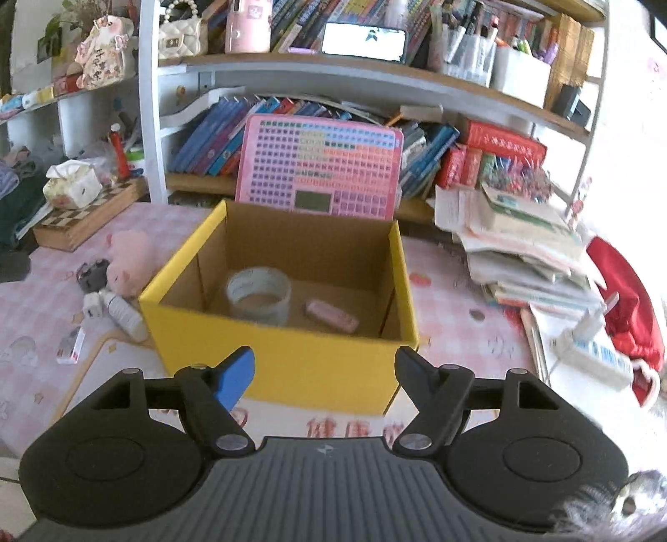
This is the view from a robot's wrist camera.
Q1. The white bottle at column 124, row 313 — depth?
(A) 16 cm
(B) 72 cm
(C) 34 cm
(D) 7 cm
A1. C

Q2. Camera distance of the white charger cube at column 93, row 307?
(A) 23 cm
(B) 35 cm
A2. B

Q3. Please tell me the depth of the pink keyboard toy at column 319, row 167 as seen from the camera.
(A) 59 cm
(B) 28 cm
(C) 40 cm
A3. A

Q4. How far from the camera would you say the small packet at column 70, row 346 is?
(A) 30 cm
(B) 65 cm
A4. A

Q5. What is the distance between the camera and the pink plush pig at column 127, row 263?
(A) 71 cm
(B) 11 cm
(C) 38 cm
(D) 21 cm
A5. C

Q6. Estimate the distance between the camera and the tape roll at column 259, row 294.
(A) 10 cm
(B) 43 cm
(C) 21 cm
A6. B

